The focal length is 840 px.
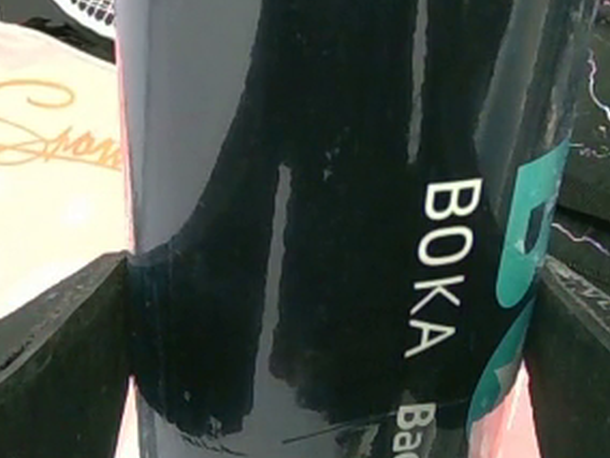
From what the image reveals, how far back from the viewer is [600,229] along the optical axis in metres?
0.36

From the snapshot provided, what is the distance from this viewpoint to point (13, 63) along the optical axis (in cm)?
50.9

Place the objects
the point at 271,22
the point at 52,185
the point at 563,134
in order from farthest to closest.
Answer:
the point at 52,185, the point at 563,134, the point at 271,22

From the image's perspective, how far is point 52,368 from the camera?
0.11m

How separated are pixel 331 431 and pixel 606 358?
0.128ft

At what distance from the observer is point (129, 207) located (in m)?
0.12

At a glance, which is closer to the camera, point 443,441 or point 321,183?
point 321,183

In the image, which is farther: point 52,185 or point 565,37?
point 52,185

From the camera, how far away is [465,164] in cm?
10.1

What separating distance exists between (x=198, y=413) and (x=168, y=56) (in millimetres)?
53

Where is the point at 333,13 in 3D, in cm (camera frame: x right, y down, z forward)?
(0.3, -2.3, 9.0)

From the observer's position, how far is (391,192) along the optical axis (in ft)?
0.33

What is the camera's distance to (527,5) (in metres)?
0.09

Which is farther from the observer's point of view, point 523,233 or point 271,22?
point 523,233

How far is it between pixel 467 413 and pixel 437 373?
1.2 cm

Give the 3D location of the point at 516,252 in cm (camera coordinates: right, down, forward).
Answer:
(2.9, 0.3, 11.5)

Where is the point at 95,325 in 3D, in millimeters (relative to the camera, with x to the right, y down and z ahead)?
(-31, 14, 125)

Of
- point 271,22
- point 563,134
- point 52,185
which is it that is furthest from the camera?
point 52,185

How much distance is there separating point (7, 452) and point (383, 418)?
5.0 centimetres

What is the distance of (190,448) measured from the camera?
130 mm

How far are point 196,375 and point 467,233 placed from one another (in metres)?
0.04

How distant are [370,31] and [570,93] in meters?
0.03

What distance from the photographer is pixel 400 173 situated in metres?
0.10
